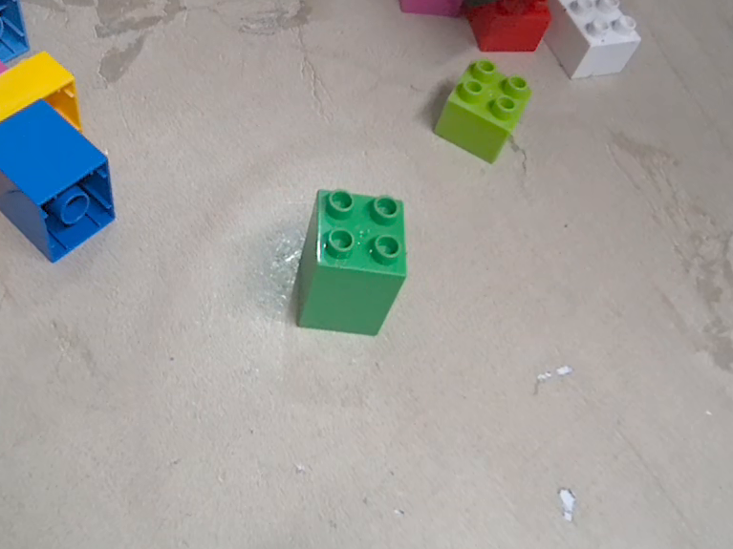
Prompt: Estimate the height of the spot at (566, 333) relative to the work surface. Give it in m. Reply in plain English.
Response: Its height is 0.000m.

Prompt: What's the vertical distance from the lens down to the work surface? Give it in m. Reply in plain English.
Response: The camera is at 0.205m.

